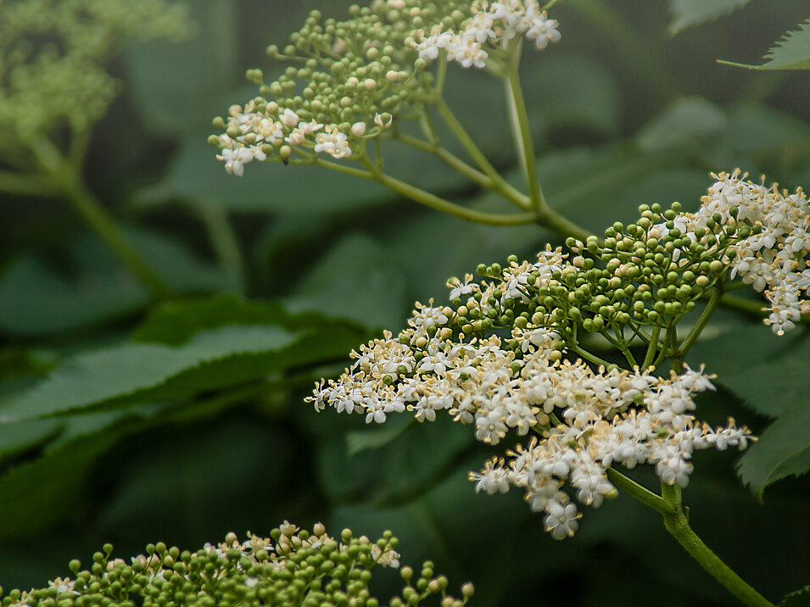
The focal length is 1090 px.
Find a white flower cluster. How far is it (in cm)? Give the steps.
Location: (537, 406)
Edge pixels: (315, 385), (744, 446)
Size in the image = sqrt((744 - 315)**2 + (446 - 385)**2) = 433 px
Physical size ~ 8.9 cm
Depth = focal length * physical size / size in the image = 1090 * 8.9 / 433 = 22.4 cm
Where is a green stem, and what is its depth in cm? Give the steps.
Location: (428, 196)
Edge pixels: (315, 159), (534, 220)
Size in the image = sqrt((534 - 315)**2 + (220 - 159)**2) = 227 px
Physical size ~ 6.5 cm
Depth = focal length * physical size / size in the image = 1090 * 6.5 / 227 = 31.2 cm
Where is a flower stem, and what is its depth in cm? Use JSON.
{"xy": [700, 548], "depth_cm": 23.8}
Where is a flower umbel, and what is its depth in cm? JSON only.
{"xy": [614, 305], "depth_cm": 24.4}
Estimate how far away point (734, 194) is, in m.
0.25
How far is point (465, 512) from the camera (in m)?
0.36
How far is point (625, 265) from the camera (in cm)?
25.1
